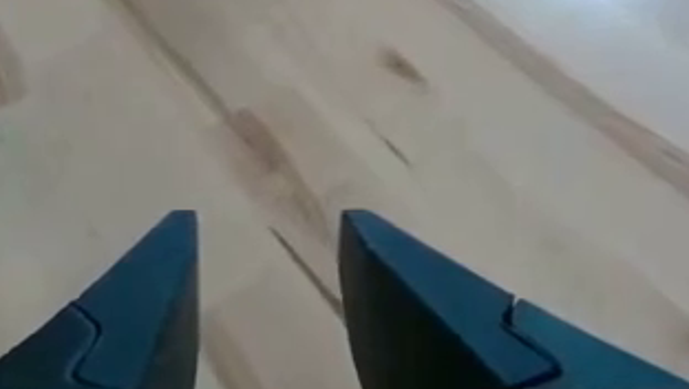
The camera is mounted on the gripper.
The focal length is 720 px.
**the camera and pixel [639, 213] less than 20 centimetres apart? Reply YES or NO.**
NO.

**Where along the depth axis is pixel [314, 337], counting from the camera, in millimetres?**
238 millimetres, roughly.

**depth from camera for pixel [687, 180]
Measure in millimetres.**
That's 271 millimetres.

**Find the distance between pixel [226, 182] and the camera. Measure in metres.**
It's 0.268 metres away.

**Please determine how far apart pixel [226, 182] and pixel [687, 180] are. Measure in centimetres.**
Close to 16.0 centimetres.

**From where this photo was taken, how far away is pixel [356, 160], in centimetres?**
27.4 centimetres from the camera.

